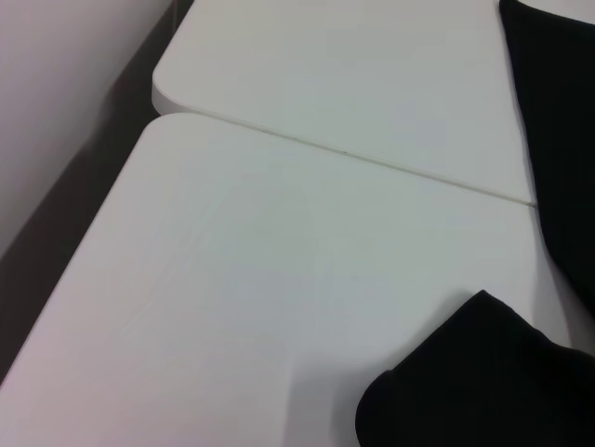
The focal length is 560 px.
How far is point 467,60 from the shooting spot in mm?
473

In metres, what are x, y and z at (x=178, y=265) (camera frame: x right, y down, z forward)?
(-0.055, 0.019, 0.273)

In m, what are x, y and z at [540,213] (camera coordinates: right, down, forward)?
(0.155, -0.008, 0.356)

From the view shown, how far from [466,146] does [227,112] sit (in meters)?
0.17

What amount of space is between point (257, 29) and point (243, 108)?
0.10 meters

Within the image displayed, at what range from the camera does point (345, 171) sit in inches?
13.70

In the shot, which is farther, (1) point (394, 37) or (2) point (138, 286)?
(1) point (394, 37)

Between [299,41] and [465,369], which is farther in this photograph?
[299,41]

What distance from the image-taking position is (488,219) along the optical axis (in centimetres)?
34.7

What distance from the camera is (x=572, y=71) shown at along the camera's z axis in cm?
49.1

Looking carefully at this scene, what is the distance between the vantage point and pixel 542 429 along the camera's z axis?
0.26 meters

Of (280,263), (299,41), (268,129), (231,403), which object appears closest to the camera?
(231,403)

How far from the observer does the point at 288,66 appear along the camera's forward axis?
15.98 inches

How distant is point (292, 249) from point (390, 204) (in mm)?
76

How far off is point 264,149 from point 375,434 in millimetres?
178

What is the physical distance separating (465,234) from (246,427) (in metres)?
0.18

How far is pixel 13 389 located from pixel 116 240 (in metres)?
0.08

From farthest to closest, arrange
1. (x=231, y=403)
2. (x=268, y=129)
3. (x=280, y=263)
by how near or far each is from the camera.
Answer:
1. (x=268, y=129)
2. (x=280, y=263)
3. (x=231, y=403)

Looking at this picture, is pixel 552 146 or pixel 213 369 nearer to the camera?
pixel 213 369

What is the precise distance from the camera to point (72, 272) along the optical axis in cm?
25.7

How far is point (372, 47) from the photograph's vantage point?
453mm

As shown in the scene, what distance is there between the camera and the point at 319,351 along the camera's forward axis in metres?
0.26

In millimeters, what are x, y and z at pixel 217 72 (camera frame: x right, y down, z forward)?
(-50, -103, 381)
